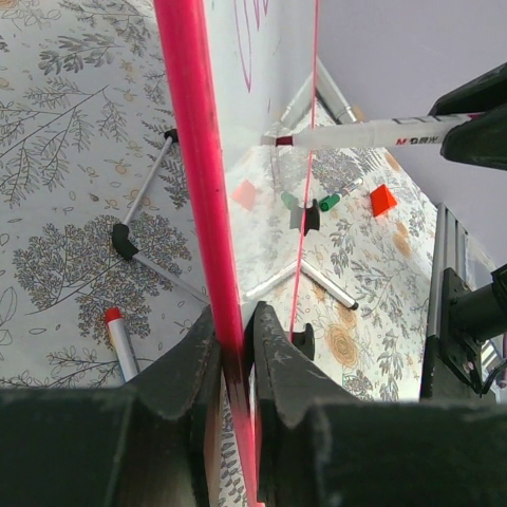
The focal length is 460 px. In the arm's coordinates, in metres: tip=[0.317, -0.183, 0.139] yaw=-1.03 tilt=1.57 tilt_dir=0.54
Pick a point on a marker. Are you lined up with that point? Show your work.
Marker: at (120, 342)
Where the gripper would land if lowered vertically: (81, 428)
Error right in the picture ≈ 0.009 m
Error up in the picture ≈ 0.048 m
Picture right, in the arm's axes = (cos(yaw), sin(yaw)) = (cos(-1.03), sin(-1.03)) = (0.515, -0.857)
Picture up, in the arm's axes = (-sin(yaw), cos(yaw)) = (0.857, 0.515)
Move = error right × picture right + error up × picture up = 0.009 × (0.515, -0.857) + 0.048 × (0.857, 0.515) = (0.046, 0.017) m
Target = tip + move = (0.317, -0.183) + (0.046, 0.017) = (0.363, -0.166) m
Length of the move = √(0.046² + 0.017²) = 0.049 m
Lined up (within 0.02 m)? 0.049 ≥ 0.02, so no
